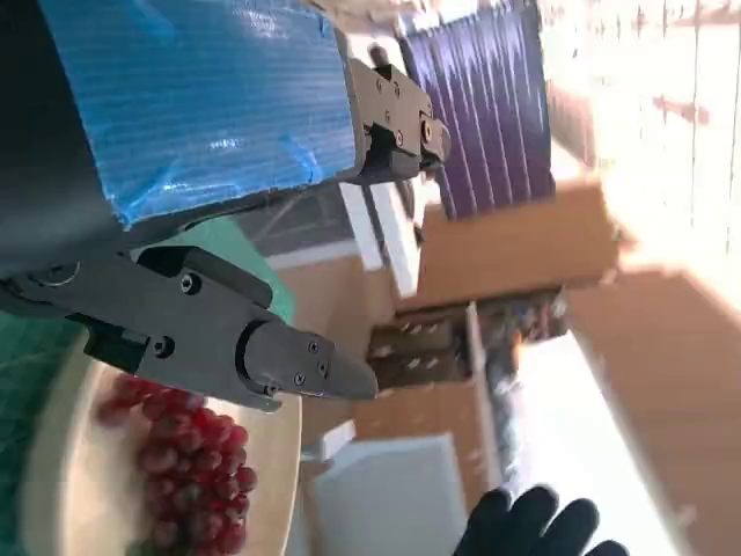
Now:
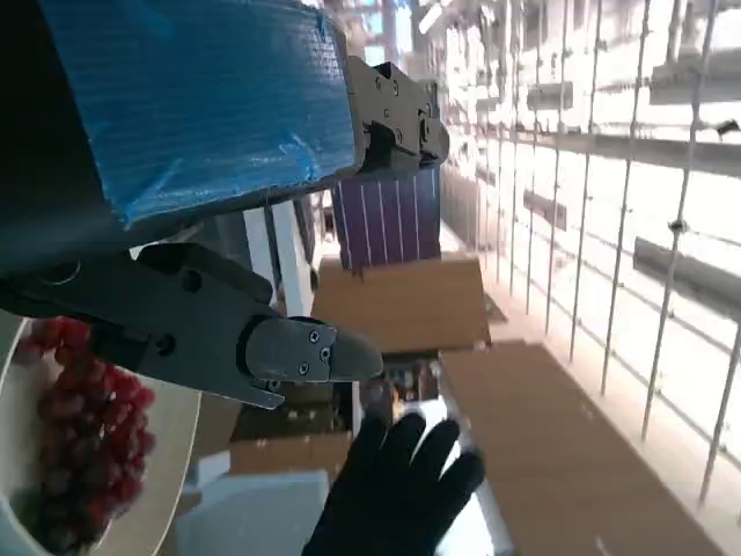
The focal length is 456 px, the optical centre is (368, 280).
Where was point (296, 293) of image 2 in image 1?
[401, 254]
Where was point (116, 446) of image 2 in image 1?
[216, 489]
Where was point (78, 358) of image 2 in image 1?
[164, 412]
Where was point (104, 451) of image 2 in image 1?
[205, 498]
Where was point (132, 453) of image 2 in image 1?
[234, 494]
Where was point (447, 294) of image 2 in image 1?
[566, 225]
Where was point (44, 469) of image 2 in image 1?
[153, 519]
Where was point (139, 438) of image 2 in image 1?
[238, 477]
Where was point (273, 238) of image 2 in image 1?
[371, 198]
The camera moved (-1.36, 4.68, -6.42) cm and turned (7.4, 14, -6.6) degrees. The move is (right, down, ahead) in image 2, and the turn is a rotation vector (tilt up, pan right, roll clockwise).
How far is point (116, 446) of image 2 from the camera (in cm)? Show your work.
Match in image 1: (216, 489)
Lens distortion: small
With the camera's turn undone = (216, 489) rotated by (-7.4, -14, 6.6) degrees = (26, 570)
Disparity in y = 570 − 446 = 124 px
Pixels from centre = 570 − 280 = 290 px
Depth = (focal length × move down − pixels from centre × move ahead) / disparity = (456 × 4.68 − 290 × (-6.42)) / 124 = (2134.08 − (-1861.8)) / 124 = 3995.88 / 124 = 32.2 cm
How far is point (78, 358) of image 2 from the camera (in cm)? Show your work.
Match in image 1: (164, 412)
Lens distortion: small
With the camera's turn undone = (164, 412) rotated by (-7.4, -14, 6.6) degrees = (-27, 470)
Disparity in y = 470 − 358 = 112 px
Pixels from centre = 470 − 280 = 190 px
Depth = (focal length × move down − pixels from centre × move ahead) / disparity = (456 × 4.68 − 190 × (-6.42)) / 112 = (2134.08 − (-1219.8)) / 112 = 3353.88 / 112 = 29.9 cm
